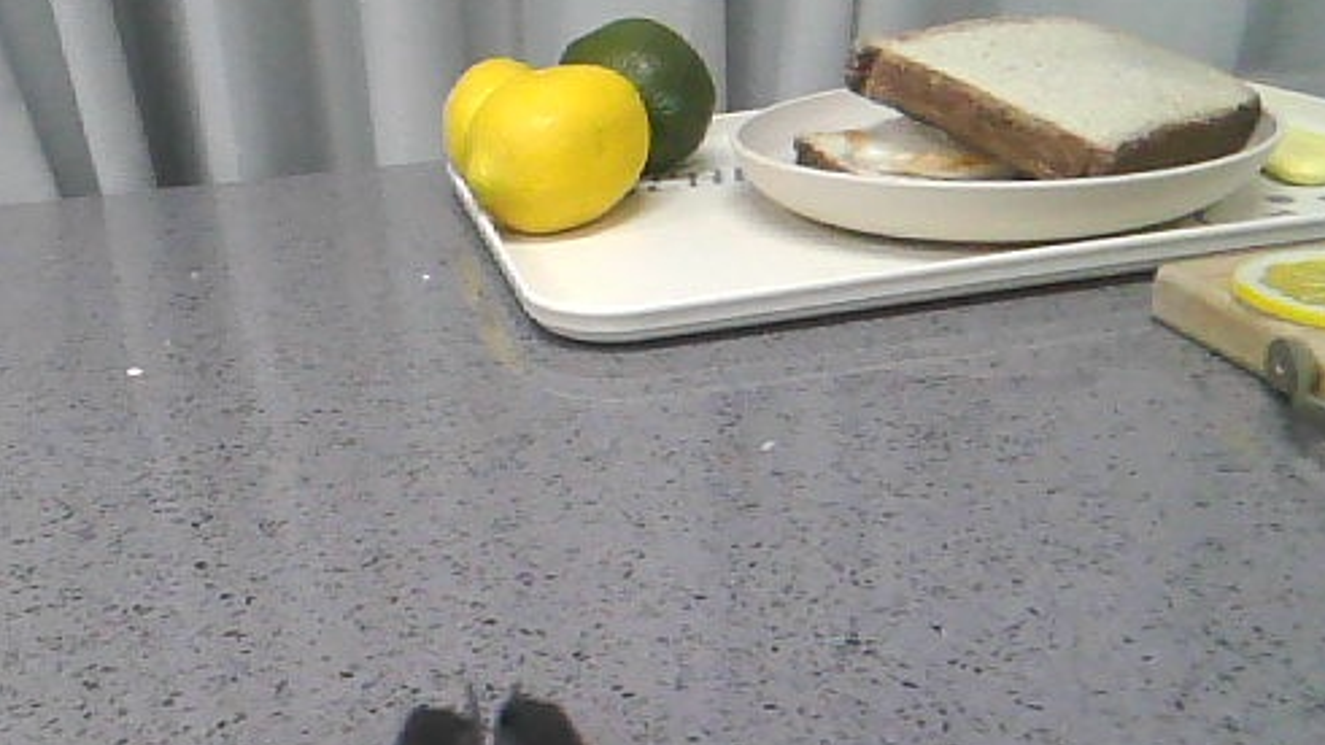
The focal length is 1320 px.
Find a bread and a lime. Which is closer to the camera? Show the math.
Bread: at (1056, 95), depth ≈ 47.0 cm
Lime: at (643, 49), depth ≈ 57.7 cm
Comparison: 47.0 < 57.7
Answer: bread
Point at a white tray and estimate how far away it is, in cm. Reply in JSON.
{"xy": [697, 252], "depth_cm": 50.0}
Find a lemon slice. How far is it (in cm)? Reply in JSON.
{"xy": [1291, 284], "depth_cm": 36.3}
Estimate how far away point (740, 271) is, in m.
0.476
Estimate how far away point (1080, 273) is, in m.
0.433
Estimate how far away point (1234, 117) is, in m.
0.484
